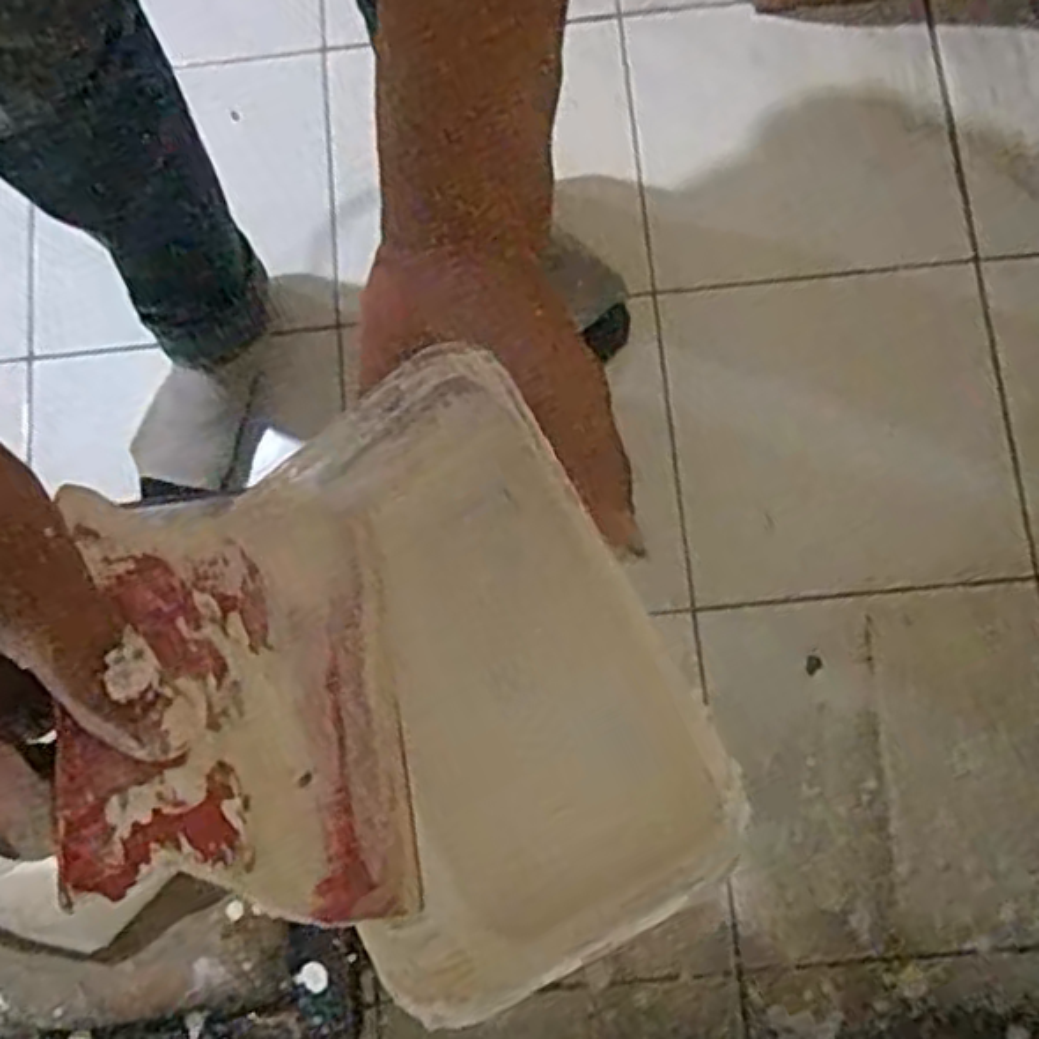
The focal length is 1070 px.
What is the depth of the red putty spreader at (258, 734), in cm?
29.1
